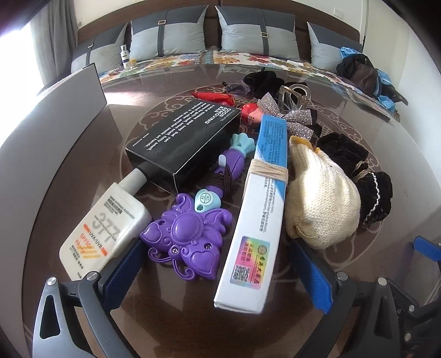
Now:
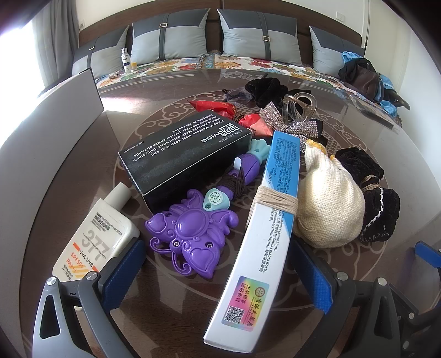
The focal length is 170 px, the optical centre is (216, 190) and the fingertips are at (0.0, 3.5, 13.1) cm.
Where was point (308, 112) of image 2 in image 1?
[302, 101]
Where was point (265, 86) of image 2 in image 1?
[262, 78]
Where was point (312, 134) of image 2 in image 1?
[306, 121]
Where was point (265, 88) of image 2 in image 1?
[262, 80]
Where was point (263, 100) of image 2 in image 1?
[260, 91]
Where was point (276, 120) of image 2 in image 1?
[273, 109]
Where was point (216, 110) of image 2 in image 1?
[216, 100]
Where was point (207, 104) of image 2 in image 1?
[208, 95]
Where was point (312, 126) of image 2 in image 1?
[307, 114]
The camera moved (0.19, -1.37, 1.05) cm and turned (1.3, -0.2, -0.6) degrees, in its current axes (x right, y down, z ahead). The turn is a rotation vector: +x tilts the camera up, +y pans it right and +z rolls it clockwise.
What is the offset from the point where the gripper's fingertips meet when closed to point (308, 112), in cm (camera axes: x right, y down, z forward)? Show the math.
Same point in image 1: (302, 101)
Lens distortion: too large to triangulate
Depth ~ 15.3 cm
Right of the camera ~ 10.1 cm
Down from the camera ~ -8.7 cm
From the fingertips = (right, down, depth) - fingertips = (10.1, -8.7, 15.3) - (0.0, 3.5, 13.1) = (10.1, -12.2, 2.2) cm
Would closing now pinch that exact spot? no
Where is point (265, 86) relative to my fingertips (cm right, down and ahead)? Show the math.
Same point in image 1: (262, 78)
Lens distortion: too large to triangulate
Depth ~ 19.0 cm
Right of the camera ~ 6.6 cm
Down from the camera ~ -14.0 cm
From the fingertips = (right, down, depth) - fingertips = (6.6, -14.0, 19.0) - (0.0, 3.5, 13.1) = (6.6, -17.5, 5.9) cm
Would closing now pinch that exact spot? no
